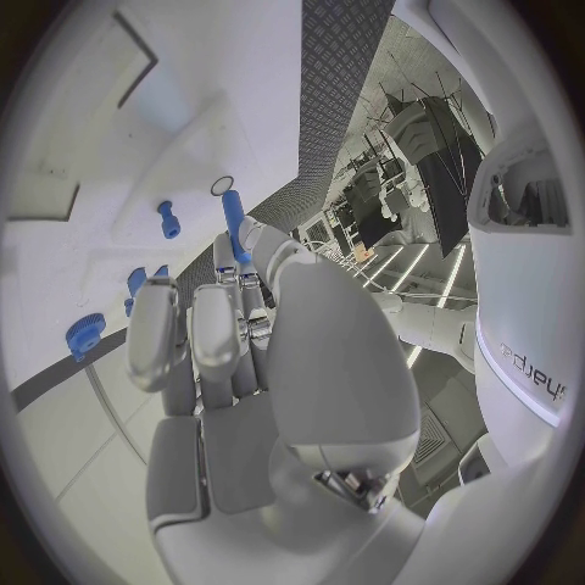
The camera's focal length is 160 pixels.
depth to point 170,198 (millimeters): 94
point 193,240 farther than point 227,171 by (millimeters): 60
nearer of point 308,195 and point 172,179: point 172,179
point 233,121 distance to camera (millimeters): 74
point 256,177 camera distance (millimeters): 146
